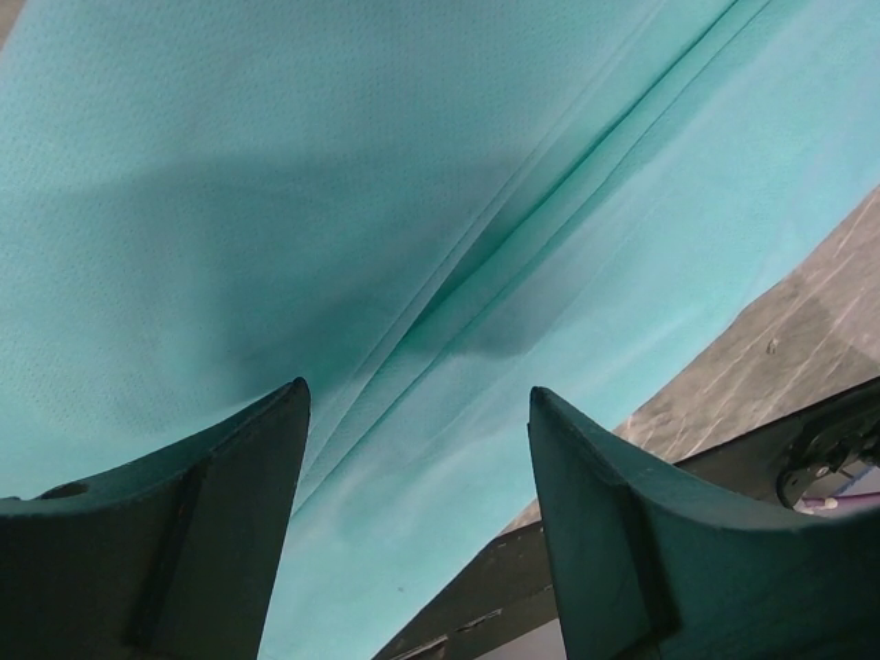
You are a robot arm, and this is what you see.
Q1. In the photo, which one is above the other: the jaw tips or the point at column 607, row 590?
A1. the jaw tips

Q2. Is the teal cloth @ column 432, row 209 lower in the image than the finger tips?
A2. no

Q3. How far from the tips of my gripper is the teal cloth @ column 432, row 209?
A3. roughly 5.2 cm

